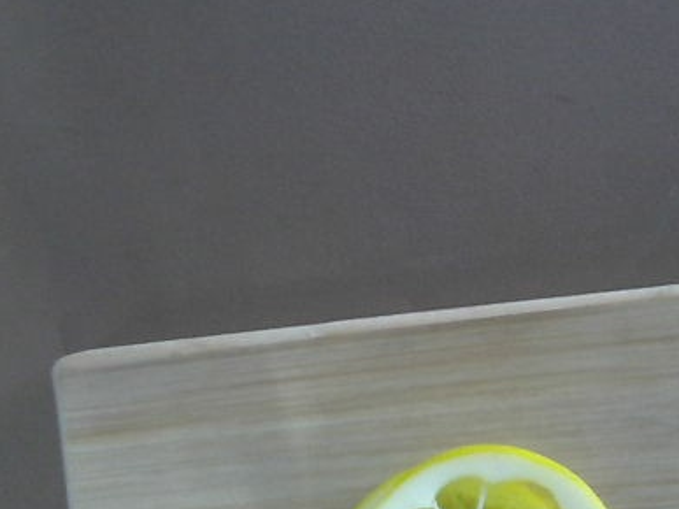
### What depth would a depth sensor at the camera report for the spot at pixel (479,462) (inches)?
Around 6.2 in.

### Looking at this photo, what's the depth of the spot at pixel (432,50) (inches)?
Around 7.9 in.

### What's the camera depth reading for the spot at pixel (11,79) (inches)?
Around 8.6 in.

### Give me the range from the camera to the spot at pixel (483,262). In inches, please.
Around 7.8 in.

### How much distance separates the camera from the spot at pixel (450,125) (inches)?
Around 7.9 in.

